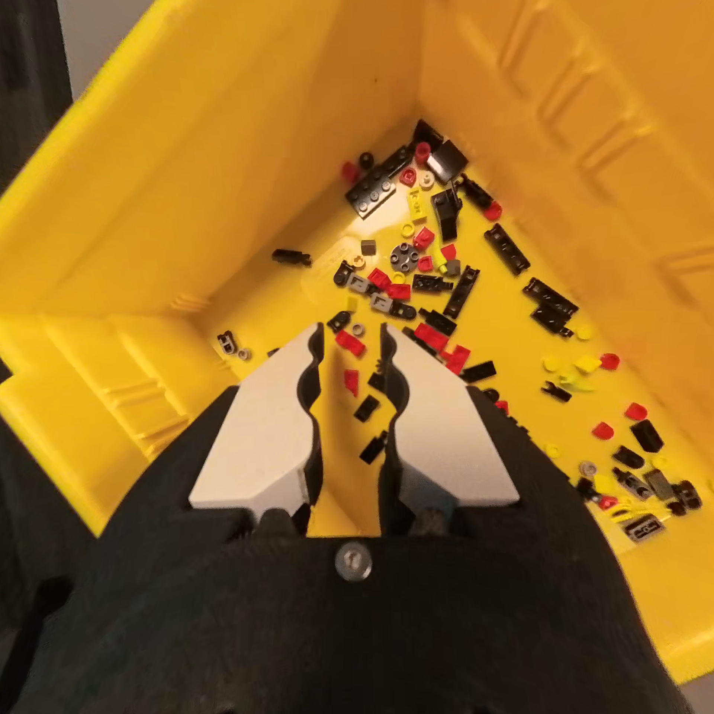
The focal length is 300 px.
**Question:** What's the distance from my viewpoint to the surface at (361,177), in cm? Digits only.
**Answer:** 16.8

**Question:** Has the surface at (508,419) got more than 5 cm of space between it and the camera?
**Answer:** Yes

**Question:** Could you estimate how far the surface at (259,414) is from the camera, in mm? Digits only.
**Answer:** 84

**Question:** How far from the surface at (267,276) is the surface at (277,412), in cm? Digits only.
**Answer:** 12.0

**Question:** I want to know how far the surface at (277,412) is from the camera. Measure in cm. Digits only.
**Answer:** 8.5

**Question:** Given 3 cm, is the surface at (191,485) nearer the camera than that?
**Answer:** No

